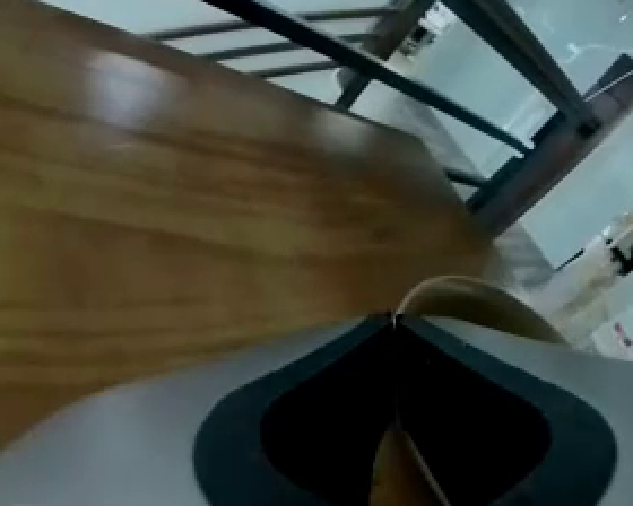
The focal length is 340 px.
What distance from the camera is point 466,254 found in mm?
406

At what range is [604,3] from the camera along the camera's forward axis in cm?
186.6

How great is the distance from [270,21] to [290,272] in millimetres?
358

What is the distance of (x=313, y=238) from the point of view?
0.288 m

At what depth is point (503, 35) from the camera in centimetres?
47.5

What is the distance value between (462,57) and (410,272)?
12.975 ft

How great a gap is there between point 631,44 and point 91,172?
3674 millimetres

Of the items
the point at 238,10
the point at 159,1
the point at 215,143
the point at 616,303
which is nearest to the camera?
the point at 215,143

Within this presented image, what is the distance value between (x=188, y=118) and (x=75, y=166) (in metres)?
0.112

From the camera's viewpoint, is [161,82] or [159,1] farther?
[159,1]

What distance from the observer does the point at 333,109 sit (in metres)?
0.451

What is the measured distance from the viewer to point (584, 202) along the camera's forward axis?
2.395m

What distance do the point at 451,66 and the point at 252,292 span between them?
411.9 centimetres

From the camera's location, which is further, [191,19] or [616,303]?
[616,303]

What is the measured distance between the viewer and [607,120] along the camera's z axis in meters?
0.868

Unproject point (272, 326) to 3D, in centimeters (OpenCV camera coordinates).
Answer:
(-2.8, 4.6, 22.5)

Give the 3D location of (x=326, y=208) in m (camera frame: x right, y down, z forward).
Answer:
(0.009, -0.040, 0.317)

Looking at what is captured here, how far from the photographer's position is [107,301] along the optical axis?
18.0cm

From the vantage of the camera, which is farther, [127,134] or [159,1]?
[159,1]

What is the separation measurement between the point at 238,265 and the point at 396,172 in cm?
27.9

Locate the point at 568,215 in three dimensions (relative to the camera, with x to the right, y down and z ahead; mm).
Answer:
(2208, -209, 2521)

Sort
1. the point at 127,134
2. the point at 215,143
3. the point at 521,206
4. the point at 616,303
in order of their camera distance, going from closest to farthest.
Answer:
the point at 127,134 → the point at 215,143 → the point at 521,206 → the point at 616,303

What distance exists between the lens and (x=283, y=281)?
24.8 centimetres
